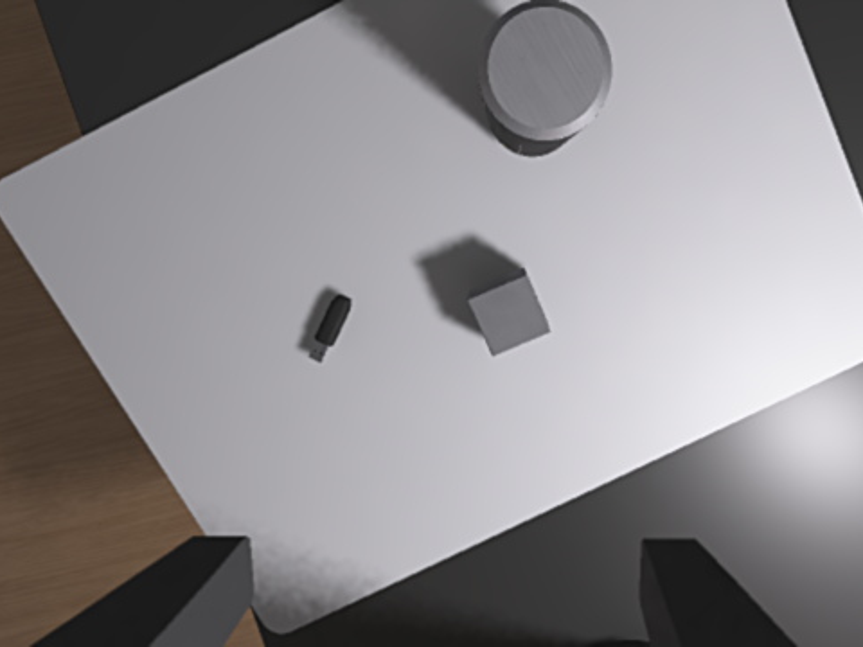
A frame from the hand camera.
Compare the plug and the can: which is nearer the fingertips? The can.
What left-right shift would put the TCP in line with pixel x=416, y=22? Left 53 mm.
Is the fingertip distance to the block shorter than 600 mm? Yes.
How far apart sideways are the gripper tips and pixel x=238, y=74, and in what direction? Left 155 mm.
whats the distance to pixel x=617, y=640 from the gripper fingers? Approx. 427 mm.
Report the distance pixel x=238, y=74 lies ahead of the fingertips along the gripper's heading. Approx. 326 mm.
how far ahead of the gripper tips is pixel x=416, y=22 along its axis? Approx. 329 mm.
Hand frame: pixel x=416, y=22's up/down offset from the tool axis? Up 140 mm.
